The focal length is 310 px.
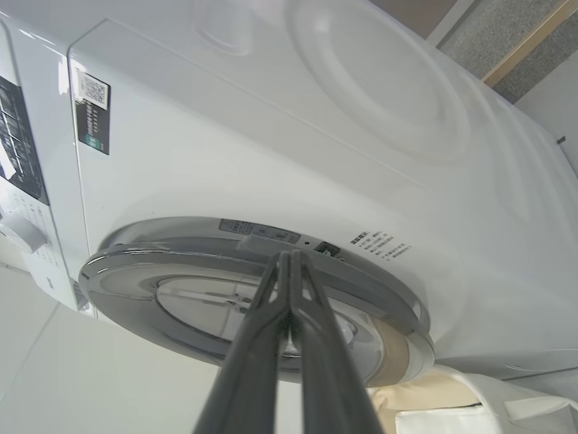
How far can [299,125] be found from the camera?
0.25 m

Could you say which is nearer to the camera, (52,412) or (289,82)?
(289,82)

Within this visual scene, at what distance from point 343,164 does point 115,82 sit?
0.18m

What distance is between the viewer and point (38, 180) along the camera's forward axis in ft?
1.01

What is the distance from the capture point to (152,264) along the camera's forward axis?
31.1cm

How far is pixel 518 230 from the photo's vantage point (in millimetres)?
339

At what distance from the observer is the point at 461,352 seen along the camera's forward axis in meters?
0.46

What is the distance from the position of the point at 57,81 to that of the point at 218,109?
11.2cm

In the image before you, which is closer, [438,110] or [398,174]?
[398,174]

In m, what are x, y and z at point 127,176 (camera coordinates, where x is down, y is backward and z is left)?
(-0.036, -0.275, 0.144)

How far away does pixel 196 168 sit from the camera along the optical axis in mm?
254

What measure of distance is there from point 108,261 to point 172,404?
168.7cm

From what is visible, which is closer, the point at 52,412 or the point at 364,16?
the point at 364,16

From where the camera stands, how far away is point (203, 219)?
30.6 cm

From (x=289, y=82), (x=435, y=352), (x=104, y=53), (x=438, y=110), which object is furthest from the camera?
(x=435, y=352)

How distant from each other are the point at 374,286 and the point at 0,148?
1.233 ft

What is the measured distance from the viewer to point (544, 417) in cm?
38.8

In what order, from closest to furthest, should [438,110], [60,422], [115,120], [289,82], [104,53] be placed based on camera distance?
[104,53], [115,120], [289,82], [438,110], [60,422]

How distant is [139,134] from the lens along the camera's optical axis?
0.772ft

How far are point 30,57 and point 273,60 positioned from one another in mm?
182

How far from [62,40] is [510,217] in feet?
1.44

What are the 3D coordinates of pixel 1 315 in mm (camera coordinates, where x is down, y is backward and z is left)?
(519, -1592, 1518)

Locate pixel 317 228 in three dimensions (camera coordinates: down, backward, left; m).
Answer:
(0.010, -0.290, -0.026)
